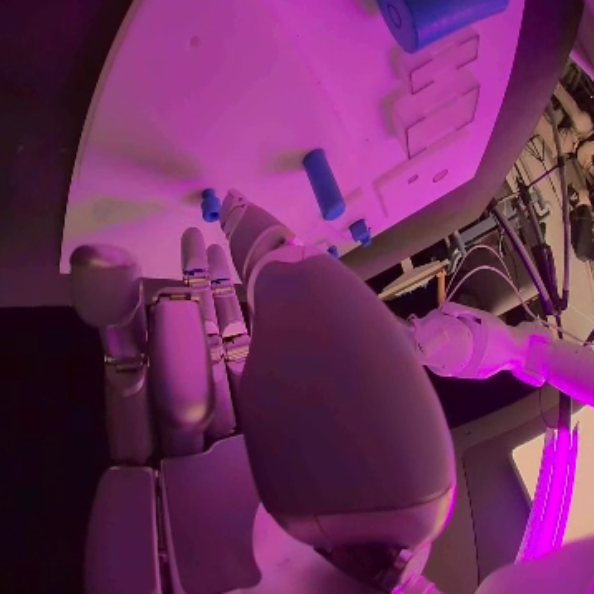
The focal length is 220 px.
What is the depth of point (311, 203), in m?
0.208
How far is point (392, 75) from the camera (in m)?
0.103
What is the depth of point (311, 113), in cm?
11.9
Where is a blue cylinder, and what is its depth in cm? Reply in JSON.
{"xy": [322, 183], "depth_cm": 13.2}
